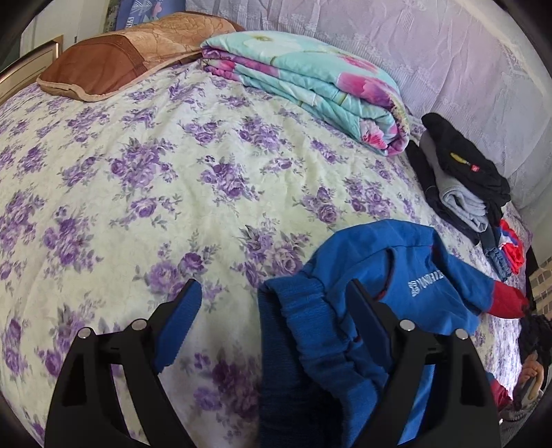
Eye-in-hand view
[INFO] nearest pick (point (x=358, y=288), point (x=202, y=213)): point (x=358, y=288)
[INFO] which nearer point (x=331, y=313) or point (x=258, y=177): point (x=331, y=313)
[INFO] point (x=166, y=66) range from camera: 29.0 centimeters
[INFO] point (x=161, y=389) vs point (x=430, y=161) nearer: point (x=161, y=389)
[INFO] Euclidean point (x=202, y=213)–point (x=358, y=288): 12.5 centimeters
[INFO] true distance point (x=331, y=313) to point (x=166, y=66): 47.8 centimeters
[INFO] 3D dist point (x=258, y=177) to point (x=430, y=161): 41.2 centimeters
